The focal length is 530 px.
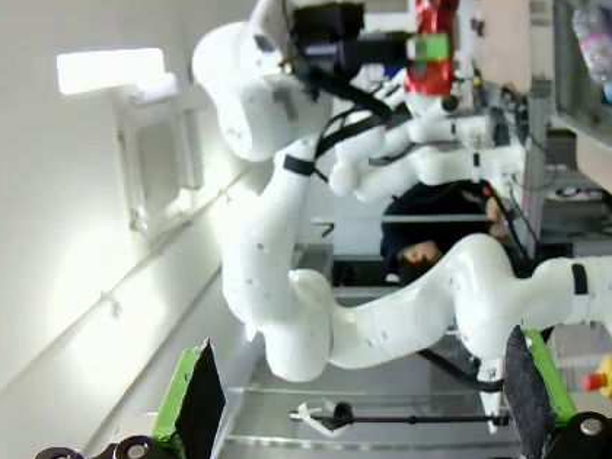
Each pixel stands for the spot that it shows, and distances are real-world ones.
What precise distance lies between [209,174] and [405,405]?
8.058ft

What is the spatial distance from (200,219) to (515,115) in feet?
7.724

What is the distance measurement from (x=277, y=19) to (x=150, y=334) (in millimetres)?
2609

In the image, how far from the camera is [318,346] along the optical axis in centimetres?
86.8

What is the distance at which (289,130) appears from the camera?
0.675 metres

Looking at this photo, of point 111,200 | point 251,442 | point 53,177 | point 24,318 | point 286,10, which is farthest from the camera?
point 251,442

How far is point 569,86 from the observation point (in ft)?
2.580

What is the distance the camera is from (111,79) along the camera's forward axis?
8.388 feet

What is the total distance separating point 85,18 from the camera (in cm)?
230.5

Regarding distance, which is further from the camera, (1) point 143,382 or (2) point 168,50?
(2) point 168,50

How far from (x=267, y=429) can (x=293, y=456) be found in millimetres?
339

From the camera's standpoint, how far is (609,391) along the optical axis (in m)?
0.931

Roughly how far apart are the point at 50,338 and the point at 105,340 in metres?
0.402

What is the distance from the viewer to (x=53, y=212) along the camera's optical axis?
2142 millimetres

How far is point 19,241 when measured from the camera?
193.3cm

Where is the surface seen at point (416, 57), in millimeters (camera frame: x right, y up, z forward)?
(107, 168, 498)

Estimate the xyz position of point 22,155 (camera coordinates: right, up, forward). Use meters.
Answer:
(-1.156, 0.291, 1.952)

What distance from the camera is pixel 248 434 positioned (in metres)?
4.169

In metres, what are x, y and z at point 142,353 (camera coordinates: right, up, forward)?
(-0.895, -0.677, 2.776)

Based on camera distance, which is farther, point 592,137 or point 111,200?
point 111,200

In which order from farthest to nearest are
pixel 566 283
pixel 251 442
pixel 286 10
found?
pixel 251 442
pixel 566 283
pixel 286 10

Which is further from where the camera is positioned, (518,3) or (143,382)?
(143,382)

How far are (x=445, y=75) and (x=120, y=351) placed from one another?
247.6cm
